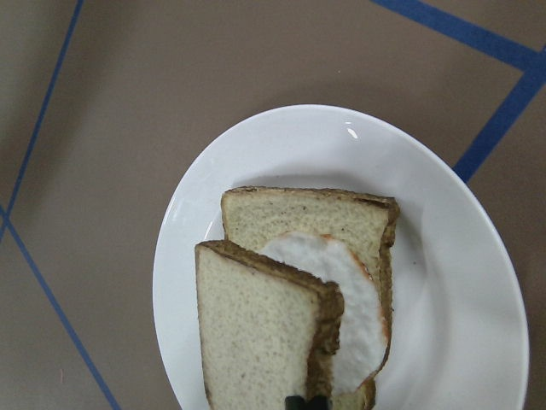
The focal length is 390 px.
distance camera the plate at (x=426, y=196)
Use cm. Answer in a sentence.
The camera sees the plate at (x=426, y=196) at a depth of 17.4cm.

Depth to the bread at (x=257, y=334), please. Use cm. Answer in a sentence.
The range from the camera to the bread at (x=257, y=334) is 17.4cm.

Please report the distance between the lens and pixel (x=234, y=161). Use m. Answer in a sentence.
The estimated depth of pixel (x=234, y=161) from the camera is 0.241m.

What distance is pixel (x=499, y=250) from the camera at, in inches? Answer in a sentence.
In camera coordinates, pixel (x=499, y=250) has a depth of 6.0in.

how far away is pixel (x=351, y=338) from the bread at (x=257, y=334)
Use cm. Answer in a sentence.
distance from the bread at (x=257, y=334) to pixel (x=351, y=338) is roughly 4.2cm

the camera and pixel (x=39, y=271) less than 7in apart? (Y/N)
N

